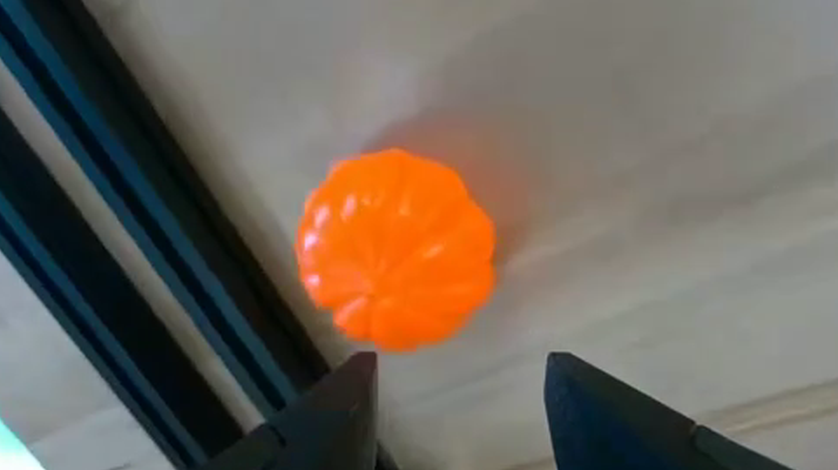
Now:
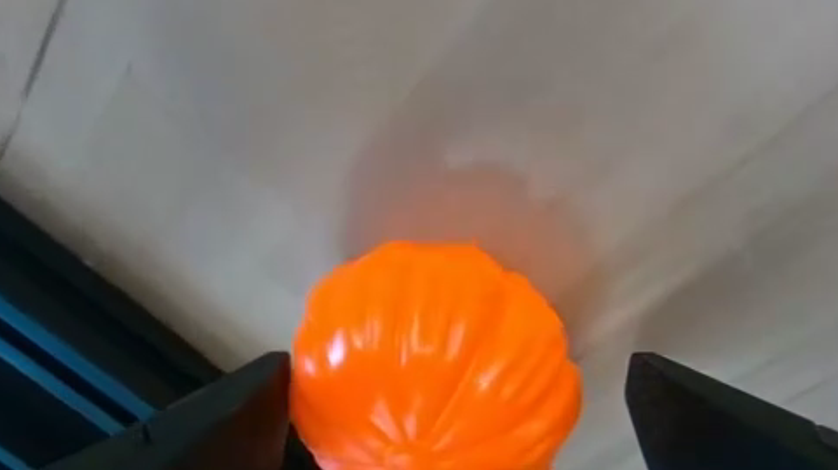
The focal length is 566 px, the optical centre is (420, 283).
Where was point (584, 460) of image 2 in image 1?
[479, 360]
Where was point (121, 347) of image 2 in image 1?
[163, 180]
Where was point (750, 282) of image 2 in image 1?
[619, 250]
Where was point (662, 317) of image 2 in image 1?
[559, 261]
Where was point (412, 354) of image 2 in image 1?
[394, 213]
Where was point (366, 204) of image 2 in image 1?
[384, 125]
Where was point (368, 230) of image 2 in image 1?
[379, 144]
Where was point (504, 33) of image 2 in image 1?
[509, 37]
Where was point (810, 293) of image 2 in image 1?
[654, 268]
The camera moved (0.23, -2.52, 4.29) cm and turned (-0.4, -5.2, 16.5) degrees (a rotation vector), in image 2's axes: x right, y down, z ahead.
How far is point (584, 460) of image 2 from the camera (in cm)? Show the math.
In image 1: (479, 360)
Lens distortion: small
Corrected for the turn = (479, 360) rotated by (0.4, 5.2, -16.5) degrees = (550, 330)
Shift in y = 330 − 460 = -130 px
Pixels from centre = 330 − 283 = 47 px
Depth = (focal length × move down − pixels from centre × move ahead) ÷ shift = (566 × (-2.52) − 47 × 4.29) ÷ (-130) = (-1426.32 − 201.63) ÷ (-130) = -1627.95 ÷ (-130) = 12.5 cm
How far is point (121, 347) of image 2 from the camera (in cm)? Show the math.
In image 1: (163, 180)
Lens distortion: small
Corrected for the turn = (163, 180) rotated by (0.4, 5.2, -16.5) degrees = (204, 247)
Shift in y = 247 − 347 = -100 px
Pixels from centre = 247 − 283 = -36 px
Depth = (focal length × move down − pixels from centre × move ahead) ÷ shift = (566 × (-2.52) − (-36) × 4.29) ÷ (-100) = (-1426.32 − (-154.44)) ÷ (-100) = -1271.88 ÷ (-100) = 12.7 cm
